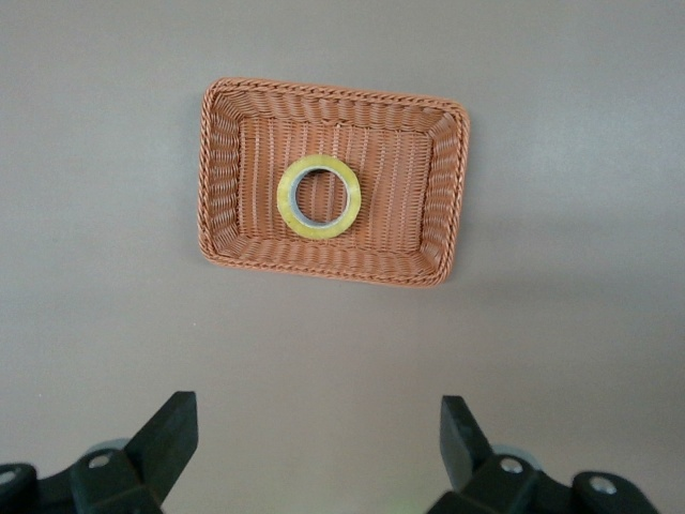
- Before I go further, how long is the basket?
[1] 0.35 meters
[2] 0.16 meters
- 1
- What is the distance between the camera and the basket?
[1] 1.18 meters
[2] 0.54 meters
- 2
- Does the basket fit in 0.1 meters of space side to side?
[1] Yes
[2] No
- 2
- How much is the width of the tape?
[1] 0.05 meters
[2] 0.11 meters
[3] 0.08 meters
- 2
- Please tell me the depth of the tape as seen from the camera.
[1] 1.39 meters
[2] 0.56 meters
[3] 0.88 meters
- 2
